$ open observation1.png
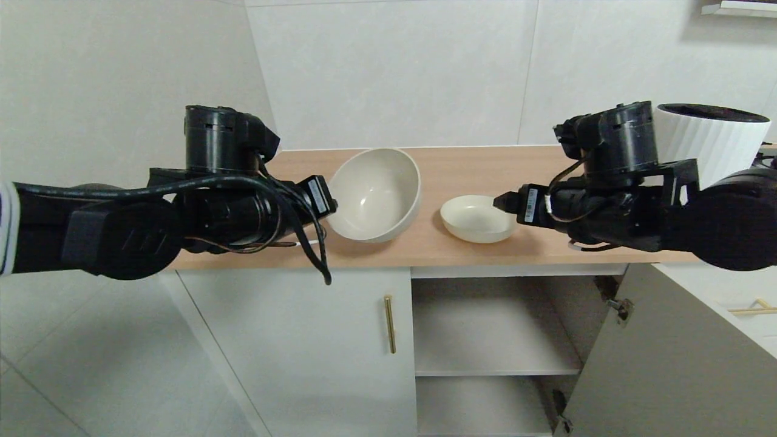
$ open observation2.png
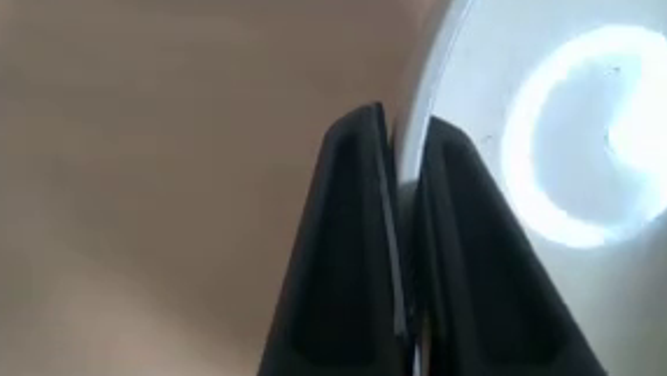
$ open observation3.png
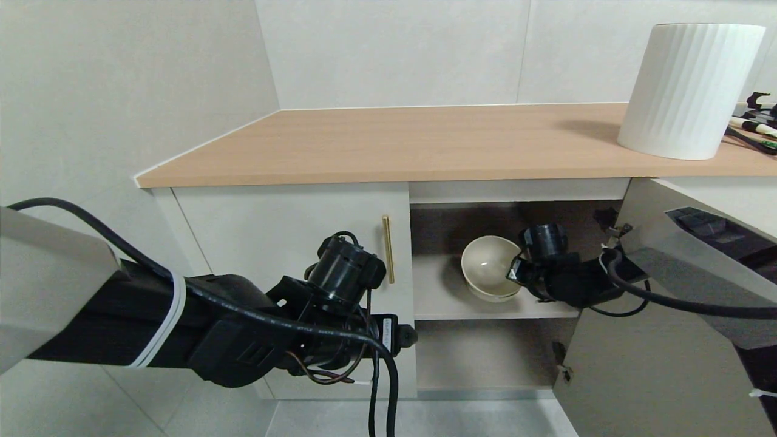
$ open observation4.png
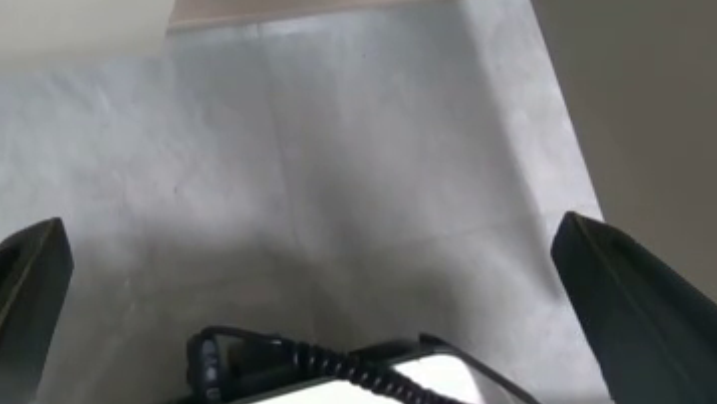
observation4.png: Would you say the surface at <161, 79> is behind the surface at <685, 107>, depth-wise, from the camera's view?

yep

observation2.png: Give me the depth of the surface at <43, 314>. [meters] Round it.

approx. 0.16 meters

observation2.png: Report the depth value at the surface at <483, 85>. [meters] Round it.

approx. 0.15 meters

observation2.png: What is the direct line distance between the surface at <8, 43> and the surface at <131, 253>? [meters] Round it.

approx. 0.06 meters

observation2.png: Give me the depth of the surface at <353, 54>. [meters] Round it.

approx. 0.23 meters

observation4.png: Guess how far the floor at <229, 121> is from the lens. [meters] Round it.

approx. 0.69 meters

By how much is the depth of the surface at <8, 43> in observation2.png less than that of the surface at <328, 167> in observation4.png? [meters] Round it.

0.55 meters

